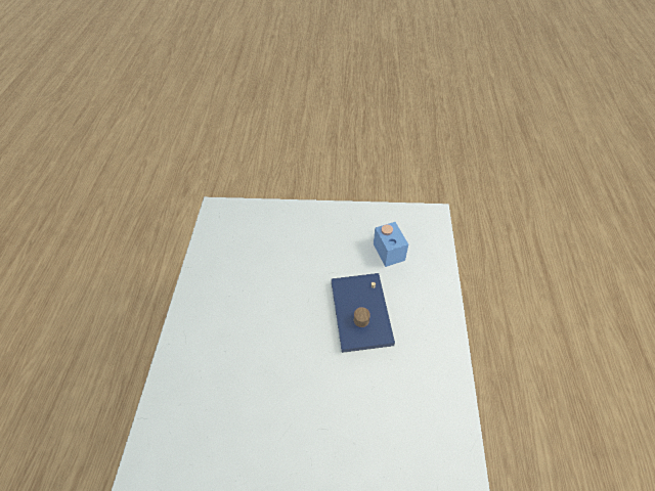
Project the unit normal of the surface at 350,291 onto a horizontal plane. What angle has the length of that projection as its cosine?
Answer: 90 deg
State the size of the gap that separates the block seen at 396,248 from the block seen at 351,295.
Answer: 37 millimeters
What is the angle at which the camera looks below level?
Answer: 54 deg
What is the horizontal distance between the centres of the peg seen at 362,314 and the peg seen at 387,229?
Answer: 240 millimeters
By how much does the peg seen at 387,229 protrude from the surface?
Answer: 9 millimeters
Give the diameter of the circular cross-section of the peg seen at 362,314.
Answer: 37 millimeters
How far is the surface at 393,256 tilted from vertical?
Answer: 0 deg
